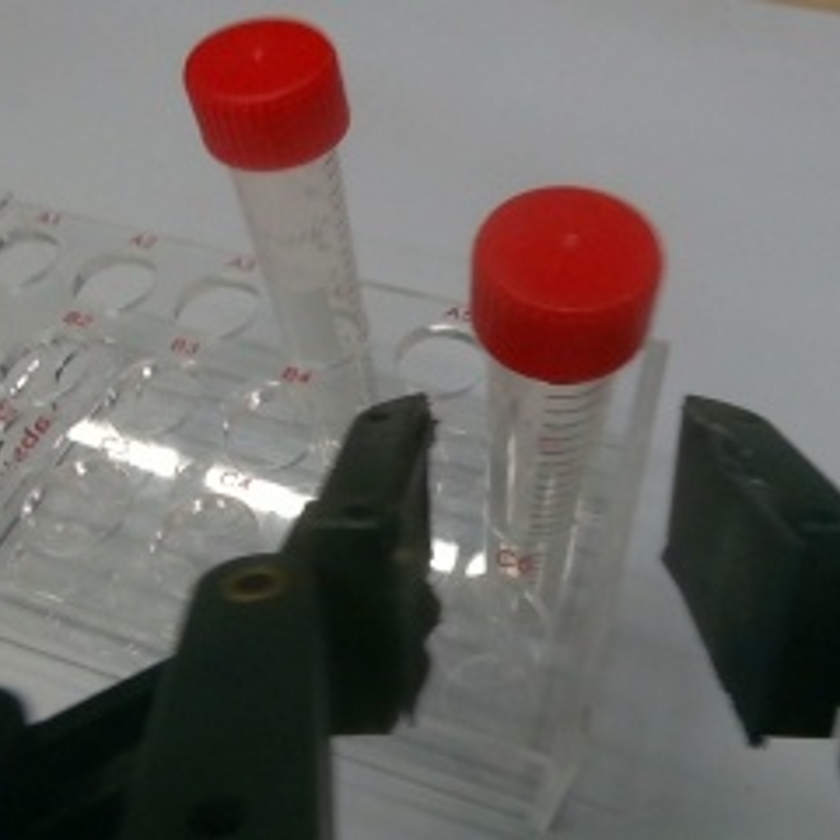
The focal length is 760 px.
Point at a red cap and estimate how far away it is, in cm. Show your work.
Pixel: (264, 89)
Edges: (195, 110), (342, 78)
Size in pixels = √((342 - 195)² + (110 - 78)²) = 150 px
Real size ≈ 2.0 cm
Depth = focal length × real size / size in pixels = 760 × 2.0 / 150 = 10.1 cm
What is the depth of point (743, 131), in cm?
30.2
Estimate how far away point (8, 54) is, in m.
0.34
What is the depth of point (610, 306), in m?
0.08
